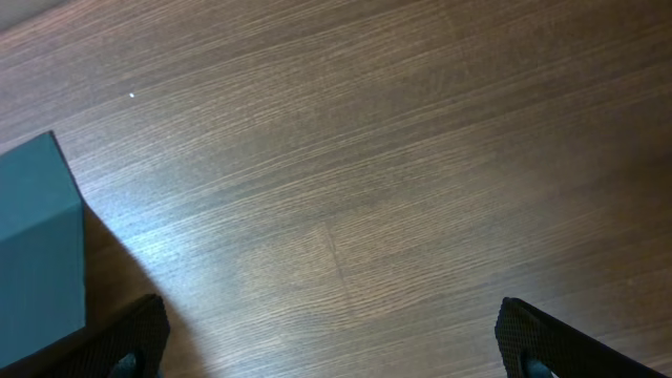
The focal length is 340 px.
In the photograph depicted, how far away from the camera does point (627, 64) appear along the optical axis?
29.7cm

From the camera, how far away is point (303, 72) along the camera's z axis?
314mm

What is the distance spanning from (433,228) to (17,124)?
16.44 inches

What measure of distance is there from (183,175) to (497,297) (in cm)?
31.7

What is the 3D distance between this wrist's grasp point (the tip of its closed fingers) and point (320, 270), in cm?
23.2

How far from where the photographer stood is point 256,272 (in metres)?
0.326

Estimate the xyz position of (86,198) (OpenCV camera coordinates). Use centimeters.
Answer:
(-24.4, 1.1, 33.4)

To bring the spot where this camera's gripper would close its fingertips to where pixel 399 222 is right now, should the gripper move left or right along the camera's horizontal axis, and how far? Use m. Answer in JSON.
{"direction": "right", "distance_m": 0.062}

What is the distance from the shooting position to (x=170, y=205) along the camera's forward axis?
32.8 cm

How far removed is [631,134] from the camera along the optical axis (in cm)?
29.9

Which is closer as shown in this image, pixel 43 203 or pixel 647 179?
pixel 647 179

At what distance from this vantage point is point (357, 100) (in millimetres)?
312

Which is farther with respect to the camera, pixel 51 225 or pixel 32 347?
pixel 51 225

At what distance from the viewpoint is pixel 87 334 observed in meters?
0.068

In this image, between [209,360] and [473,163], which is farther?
[209,360]

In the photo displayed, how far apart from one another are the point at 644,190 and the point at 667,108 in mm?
74

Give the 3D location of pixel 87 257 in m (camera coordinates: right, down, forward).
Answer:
(-0.245, 0.070, 0.336)

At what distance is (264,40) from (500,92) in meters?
0.221

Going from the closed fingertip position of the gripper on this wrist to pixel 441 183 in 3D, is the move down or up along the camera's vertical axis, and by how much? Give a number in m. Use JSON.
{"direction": "up", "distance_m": 0.039}

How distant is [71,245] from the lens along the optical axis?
0.329 meters

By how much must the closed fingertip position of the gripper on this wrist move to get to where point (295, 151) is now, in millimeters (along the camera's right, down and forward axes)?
(-35, -68, 223)

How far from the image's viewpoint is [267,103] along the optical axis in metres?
0.318

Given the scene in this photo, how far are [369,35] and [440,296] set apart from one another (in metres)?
0.250

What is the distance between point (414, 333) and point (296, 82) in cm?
25.9

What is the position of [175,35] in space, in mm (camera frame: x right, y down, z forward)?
(-148, -144, 320)
